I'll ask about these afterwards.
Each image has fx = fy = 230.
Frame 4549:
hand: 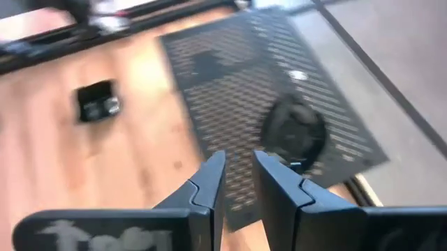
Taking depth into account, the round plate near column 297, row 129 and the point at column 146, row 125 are 31 centimeters apart.
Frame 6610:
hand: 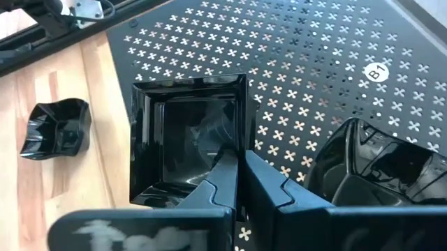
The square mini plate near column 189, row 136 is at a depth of 14 centimeters.
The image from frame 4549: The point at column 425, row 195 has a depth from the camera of 124 centimeters.
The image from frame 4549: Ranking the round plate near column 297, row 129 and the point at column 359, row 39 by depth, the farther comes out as the point at column 359, row 39.
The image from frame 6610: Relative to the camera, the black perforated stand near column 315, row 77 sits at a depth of 17 centimeters.
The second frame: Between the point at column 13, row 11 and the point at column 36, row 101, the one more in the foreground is the point at column 36, row 101.
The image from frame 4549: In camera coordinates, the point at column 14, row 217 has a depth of 40 centimeters.
